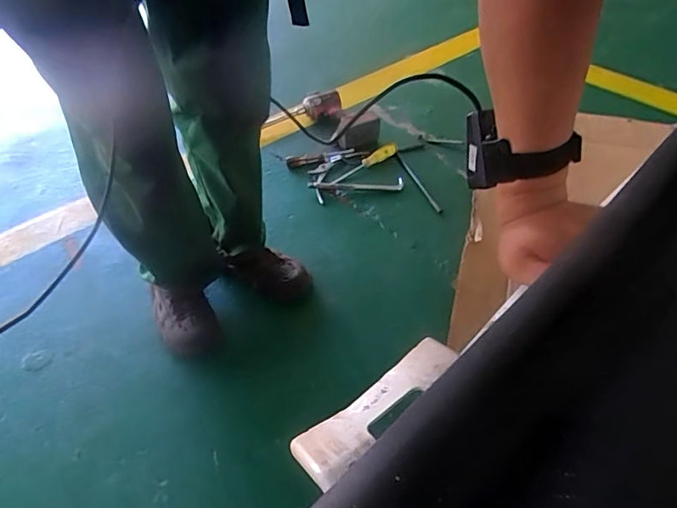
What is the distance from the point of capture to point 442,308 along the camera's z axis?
99.1cm

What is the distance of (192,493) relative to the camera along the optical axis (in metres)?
0.72

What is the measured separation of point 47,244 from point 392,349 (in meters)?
0.85

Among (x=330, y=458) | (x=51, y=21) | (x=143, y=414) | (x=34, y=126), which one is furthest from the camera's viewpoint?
(x=34, y=126)

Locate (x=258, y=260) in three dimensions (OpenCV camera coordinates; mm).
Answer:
(-174, 14, 1034)

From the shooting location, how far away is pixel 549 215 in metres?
0.40

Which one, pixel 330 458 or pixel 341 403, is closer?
pixel 330 458

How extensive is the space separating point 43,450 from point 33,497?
7.8 cm

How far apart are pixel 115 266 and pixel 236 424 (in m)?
0.49

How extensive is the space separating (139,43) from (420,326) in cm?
68.4

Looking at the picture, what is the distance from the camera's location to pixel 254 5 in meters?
0.69

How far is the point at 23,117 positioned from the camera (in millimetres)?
1750

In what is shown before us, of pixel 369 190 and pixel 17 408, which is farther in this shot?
pixel 369 190

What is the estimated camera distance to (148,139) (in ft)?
2.10

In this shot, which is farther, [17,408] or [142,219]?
[17,408]

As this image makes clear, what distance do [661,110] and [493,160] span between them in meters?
1.20

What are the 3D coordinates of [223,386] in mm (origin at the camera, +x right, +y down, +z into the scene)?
(-212, 245, 862)

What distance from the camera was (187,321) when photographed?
891 millimetres

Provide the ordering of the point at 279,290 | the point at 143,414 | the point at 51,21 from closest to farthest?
the point at 51,21 < the point at 143,414 < the point at 279,290

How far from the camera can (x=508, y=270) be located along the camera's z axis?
39.3cm

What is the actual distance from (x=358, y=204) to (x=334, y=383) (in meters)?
0.50

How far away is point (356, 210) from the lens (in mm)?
1196

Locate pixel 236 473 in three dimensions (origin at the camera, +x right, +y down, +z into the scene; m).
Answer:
(-0.165, 0.356, 0.752)
